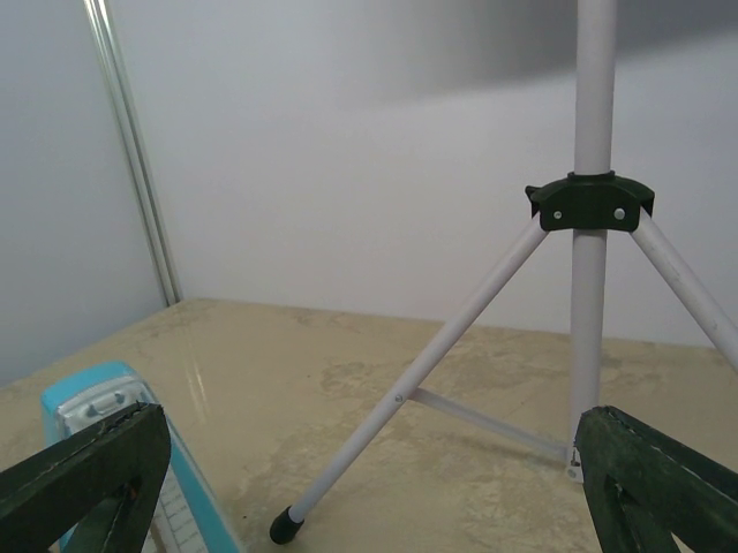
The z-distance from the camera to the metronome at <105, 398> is 20 cm.
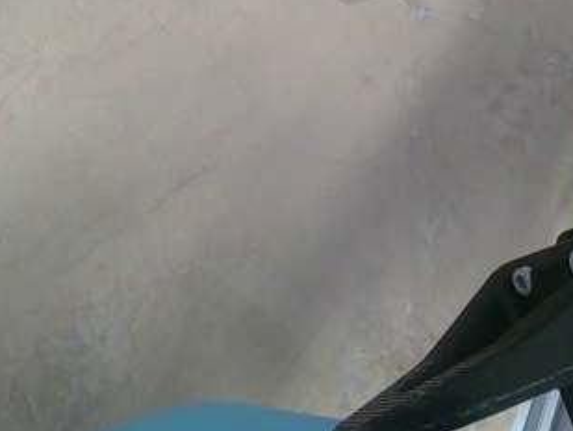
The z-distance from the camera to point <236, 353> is 31 cm.
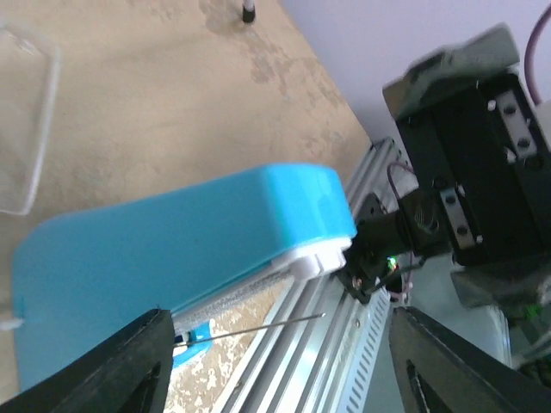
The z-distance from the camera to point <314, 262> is 10 cm.
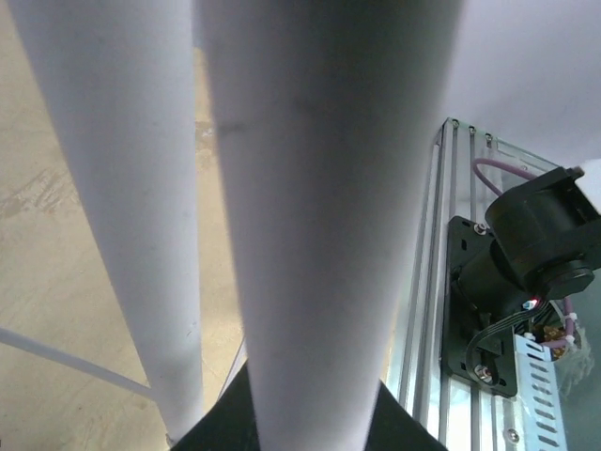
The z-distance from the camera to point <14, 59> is 42 cm.
